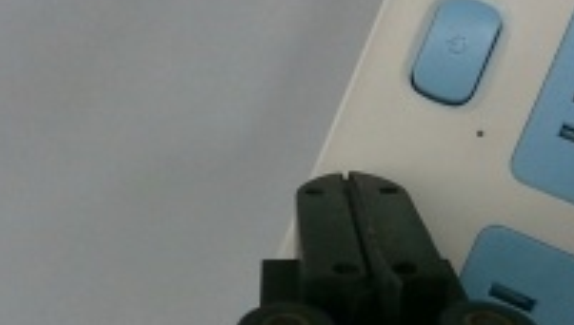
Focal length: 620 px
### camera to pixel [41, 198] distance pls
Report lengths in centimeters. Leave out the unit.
15.9

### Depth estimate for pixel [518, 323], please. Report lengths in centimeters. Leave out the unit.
7.0

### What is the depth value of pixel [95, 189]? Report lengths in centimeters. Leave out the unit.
15.6

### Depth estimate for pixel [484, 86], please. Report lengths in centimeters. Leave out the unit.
10.6

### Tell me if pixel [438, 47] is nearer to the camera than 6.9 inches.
yes

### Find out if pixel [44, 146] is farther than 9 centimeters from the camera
yes

